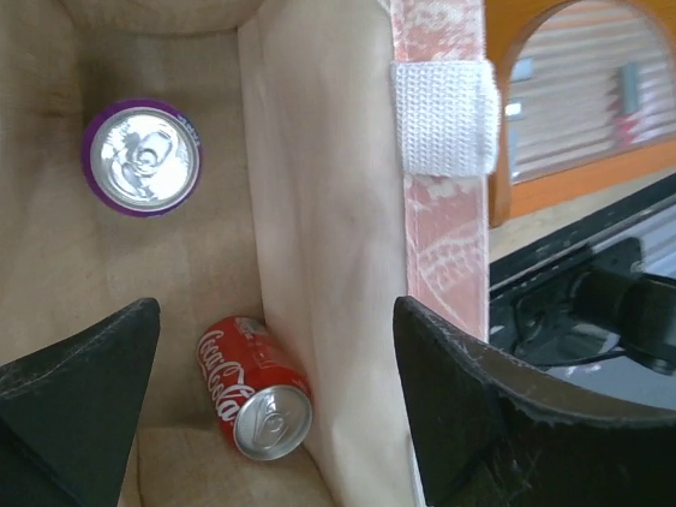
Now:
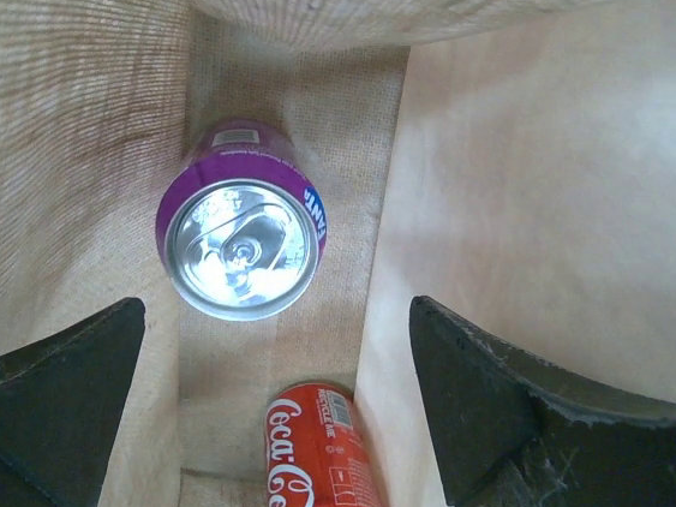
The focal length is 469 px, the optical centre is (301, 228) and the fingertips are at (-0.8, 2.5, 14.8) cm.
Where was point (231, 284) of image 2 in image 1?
[142, 186]
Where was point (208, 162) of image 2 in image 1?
[108, 104]
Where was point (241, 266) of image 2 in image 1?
[148, 170]
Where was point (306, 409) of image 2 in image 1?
[227, 329]
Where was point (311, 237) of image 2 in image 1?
[191, 144]
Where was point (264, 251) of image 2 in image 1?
[160, 157]
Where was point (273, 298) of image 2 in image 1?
[174, 194]
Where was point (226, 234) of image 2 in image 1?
[131, 150]
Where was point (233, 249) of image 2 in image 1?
[139, 160]
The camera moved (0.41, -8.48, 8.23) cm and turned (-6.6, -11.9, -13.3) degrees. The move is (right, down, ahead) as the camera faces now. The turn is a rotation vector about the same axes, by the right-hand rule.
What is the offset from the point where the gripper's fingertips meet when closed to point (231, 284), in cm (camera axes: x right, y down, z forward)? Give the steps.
In image 1: (142, 186)
Lens distortion: small
Without the rotation = (142, 186) rotated by (6.6, 11.9, 13.3) degrees = (262, 110)
Parallax in y = 110 - 284 = -174 px
Pixels from centre = 110 - 228 = -118 px
Depth = (focal length · move down - pixels from centre · move ahead) / parallax = (469 · (-8.48) - (-118) · 8.23) / (-174) = (-3977.12 - (-971.14)) / (-174) = -3005.98 / (-174) = 17.3 cm
Right of the camera = (x - centre x) · depth / focal length = (231 - 301) · 17.3 / 469 = -2.6 cm
Down from the camera = (y - centre y) · depth / focal length = (284 - 228) · 17.3 / 469 = 2.1 cm
Offset = (right, down, depth) - fingertips = (-2.6, 2.1, 17.3) - (-0.8, 2.5, 14.8) = (-1.8, -0.4, 2.5) cm
Between the fingers? no
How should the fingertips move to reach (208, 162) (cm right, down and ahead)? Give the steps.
In image 1: (108, 104)
Lens distortion: small
Without the rotation = (108, 104) rotated by (6.6, 11.9, 13.3) degrees = (247, 23)
Parallax in y = 23 - 162 = -139 px
Pixels from centre = 23 - 228 = -205 px
Depth = (focal length · move down - pixels from centre · move ahead) / parallax = (469 · (-8.48) - (-205) · 8.23) / (-139) = (-3977.12 - (-1687.15)) / (-139) = -2289.97 / (-139) = 16.5 cm
Right of the camera = (x - centre x) · depth / focal length = (208 - 301) · 16.5 / 469 = -3.3 cm
Down from the camera = (y - centre y) · depth / focal length = (162 - 228) · 16.5 / 469 = -2.3 cm
Offset = (right, down, depth) - fingertips = (-3.3, -2.3, 16.5) - (-0.8, 2.5, 14.8) = (-2.5, -4.8, 1.7) cm
Between the fingers? no
